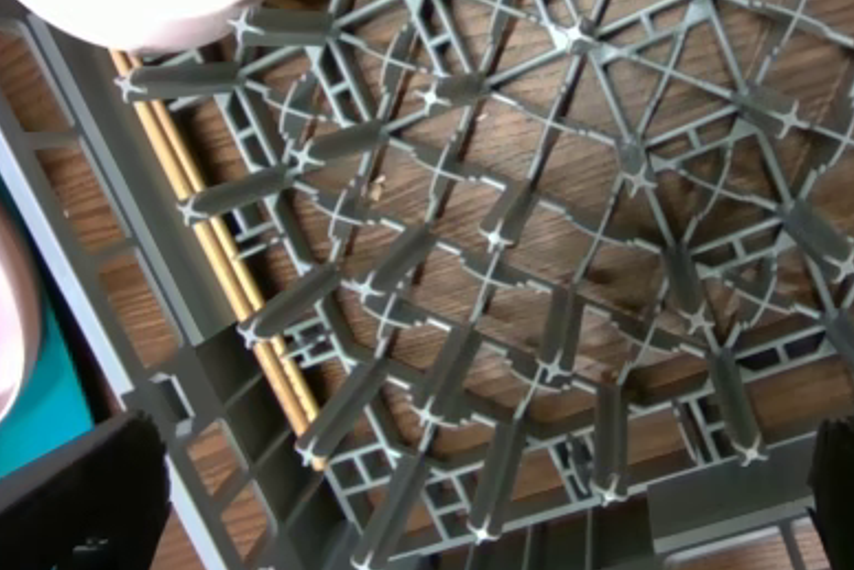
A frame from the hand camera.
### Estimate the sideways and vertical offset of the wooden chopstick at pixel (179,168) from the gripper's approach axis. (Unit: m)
0.148 metres left, 0.059 metres down

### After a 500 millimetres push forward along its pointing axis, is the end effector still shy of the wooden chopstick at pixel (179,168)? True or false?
false

